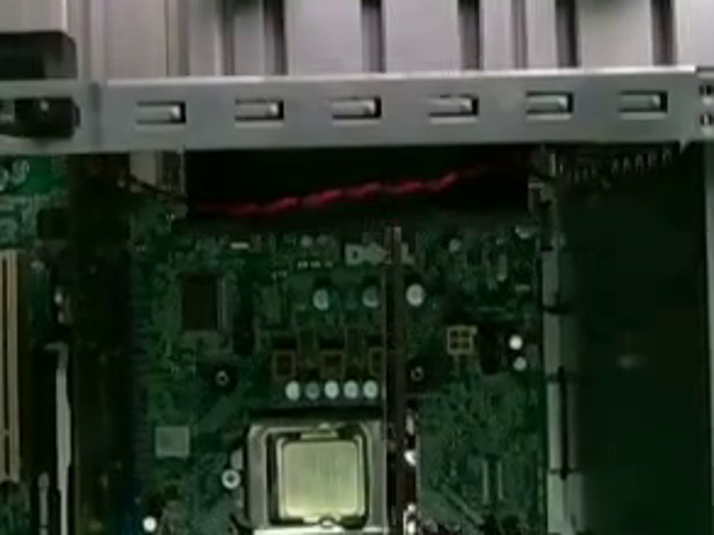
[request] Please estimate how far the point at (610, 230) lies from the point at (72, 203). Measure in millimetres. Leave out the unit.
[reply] 174
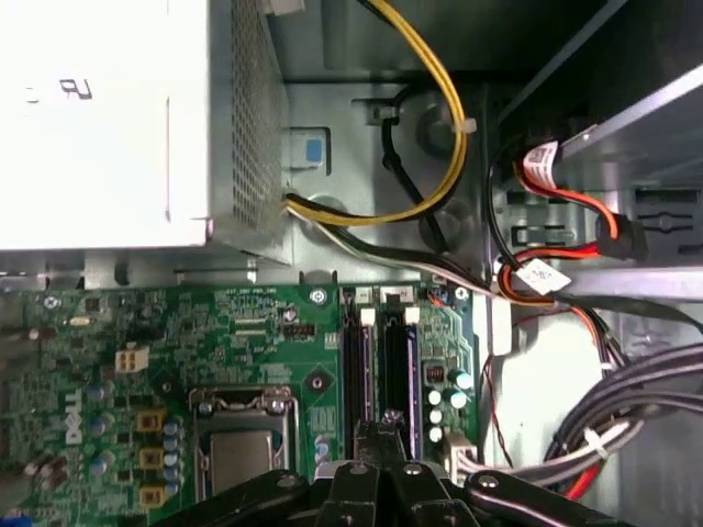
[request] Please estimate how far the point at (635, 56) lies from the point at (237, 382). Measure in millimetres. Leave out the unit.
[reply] 205
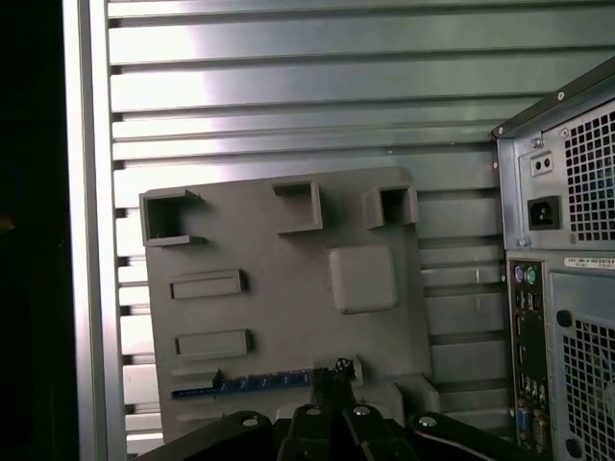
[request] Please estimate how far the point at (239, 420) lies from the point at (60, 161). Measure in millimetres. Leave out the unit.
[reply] 1209
